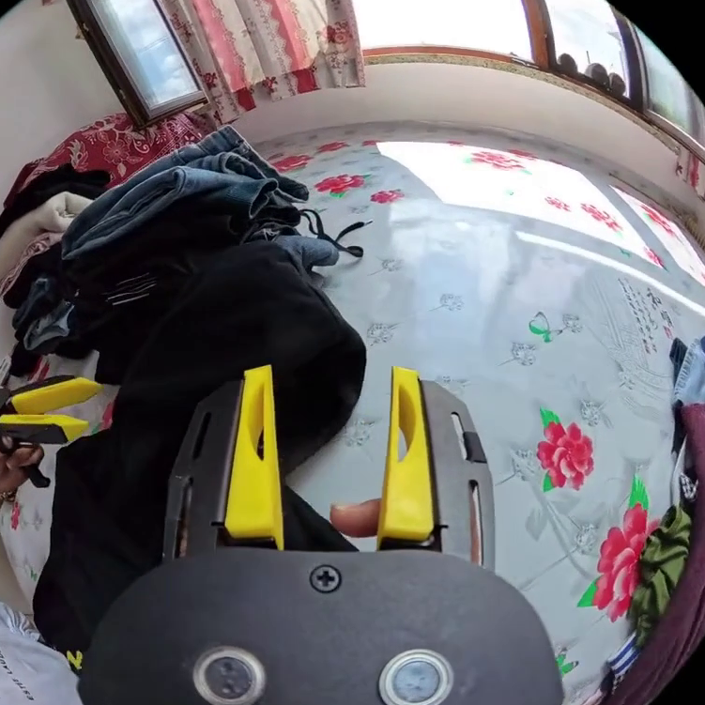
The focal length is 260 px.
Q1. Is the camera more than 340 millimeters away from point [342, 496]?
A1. No.

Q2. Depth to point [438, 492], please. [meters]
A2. ~0.07 meters.

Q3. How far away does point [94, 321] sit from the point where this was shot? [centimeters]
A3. ~27 centimeters.

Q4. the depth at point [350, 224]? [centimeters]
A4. ~51 centimeters.

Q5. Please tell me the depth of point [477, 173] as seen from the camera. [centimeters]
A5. ~63 centimeters.

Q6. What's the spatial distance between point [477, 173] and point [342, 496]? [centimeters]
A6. ~86 centimeters.

